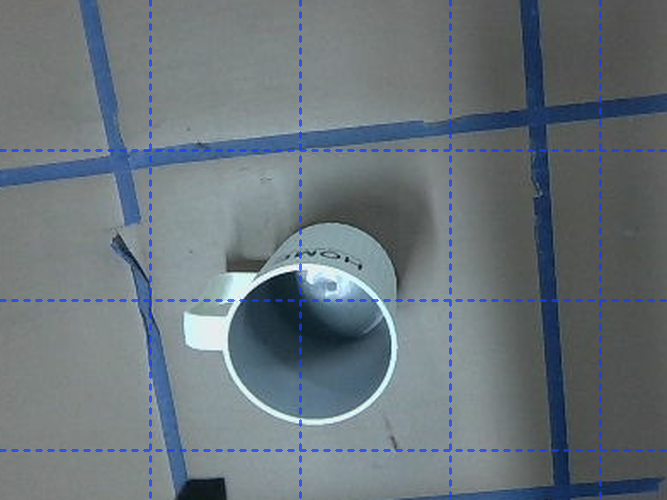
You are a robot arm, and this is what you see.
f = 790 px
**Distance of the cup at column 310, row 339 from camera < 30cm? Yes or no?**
No.

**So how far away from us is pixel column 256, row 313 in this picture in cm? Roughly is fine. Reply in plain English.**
In this image, the depth of pixel column 256, row 313 is roughly 44cm.

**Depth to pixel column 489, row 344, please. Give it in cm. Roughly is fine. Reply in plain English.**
The z-distance from the camera to pixel column 489, row 344 is 47cm.

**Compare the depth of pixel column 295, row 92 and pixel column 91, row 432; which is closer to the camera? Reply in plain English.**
In the depth comparison of pixel column 295, row 92 and pixel column 91, row 432, the closer one is pixel column 295, row 92.

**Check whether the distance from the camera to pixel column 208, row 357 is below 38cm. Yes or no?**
No.

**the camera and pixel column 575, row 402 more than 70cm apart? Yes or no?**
No.

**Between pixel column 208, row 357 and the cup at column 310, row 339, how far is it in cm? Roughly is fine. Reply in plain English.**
In the real scene, the cup at column 310, row 339 and pixel column 208, row 357 are separated by 7cm, point to point.

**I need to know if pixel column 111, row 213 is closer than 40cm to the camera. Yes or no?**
No.

